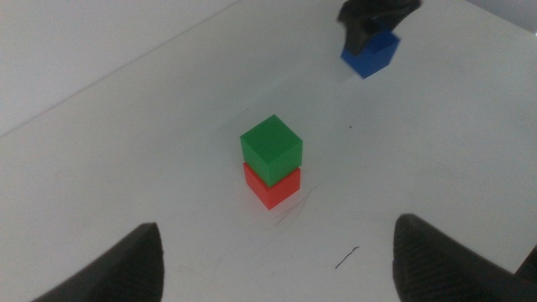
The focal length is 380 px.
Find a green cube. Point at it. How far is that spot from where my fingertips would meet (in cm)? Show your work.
Where the fingertips would meet: at (284, 244), depth ≈ 11.9 cm
Green cube: at (271, 143), depth ≈ 40.4 cm
Forward = object depth − fingertip depth = 40.4 − 11.9 = 28.5 cm
Right of the fingertips ≈ -0.5 cm
Down from the fingertips ≈ -3.8 cm
Distance = √(forward² + right² + down²) = √(28.5² + (-0.5)² + (-3.8)²) = 28.8 cm
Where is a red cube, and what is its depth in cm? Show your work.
Location: (273, 195)
Edge pixels: (248, 185), (298, 190)
Apparent span = √((298 − 248)² + (190 − 185)²) = 50 px
True span ≈ 6.5 cm
Depth = focal length × true span / apparent span = 380 × 6.5 / 50 = 49.4 cm
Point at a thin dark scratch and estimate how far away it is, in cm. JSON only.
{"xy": [355, 248], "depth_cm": 45.0}
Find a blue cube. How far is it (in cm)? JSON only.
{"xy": [372, 59], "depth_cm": 47.8}
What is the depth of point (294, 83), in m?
0.615
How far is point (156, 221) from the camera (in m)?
0.493
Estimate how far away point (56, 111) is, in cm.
61.0
